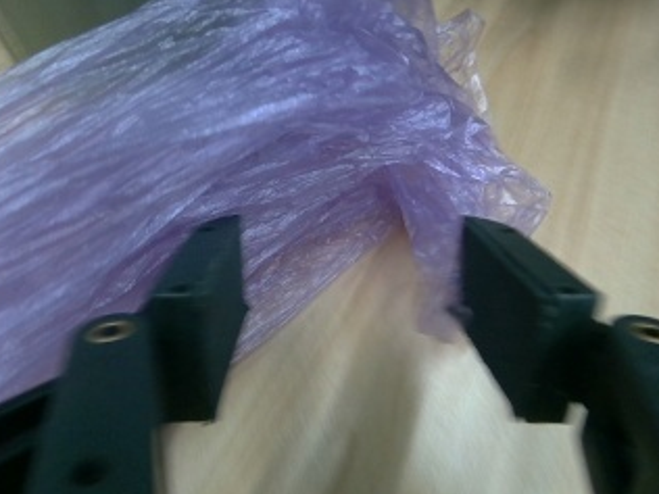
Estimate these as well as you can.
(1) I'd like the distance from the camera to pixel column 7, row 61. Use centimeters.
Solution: Maybe 16.0 cm.
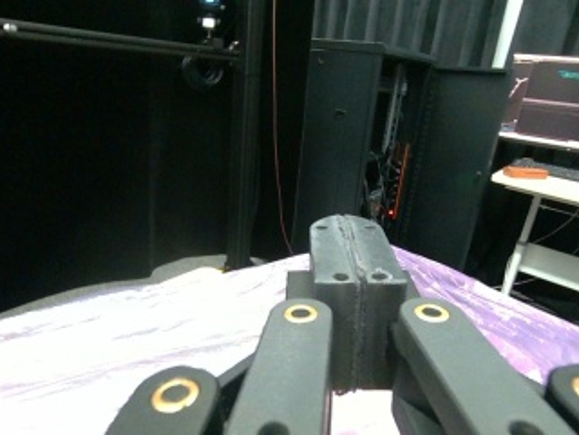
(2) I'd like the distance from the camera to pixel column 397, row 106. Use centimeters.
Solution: Maybe 203.3 cm.
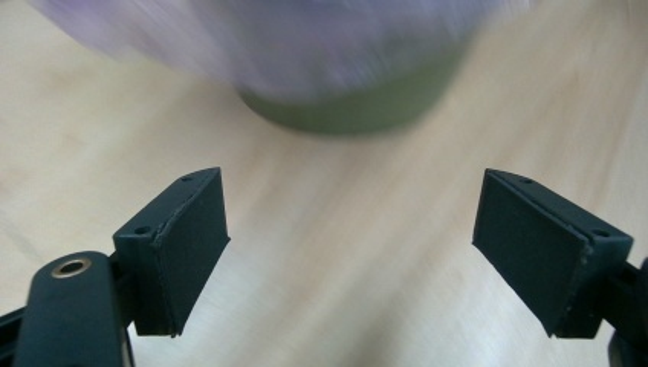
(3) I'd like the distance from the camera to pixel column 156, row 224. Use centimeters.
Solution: Maybe 7.1 cm.
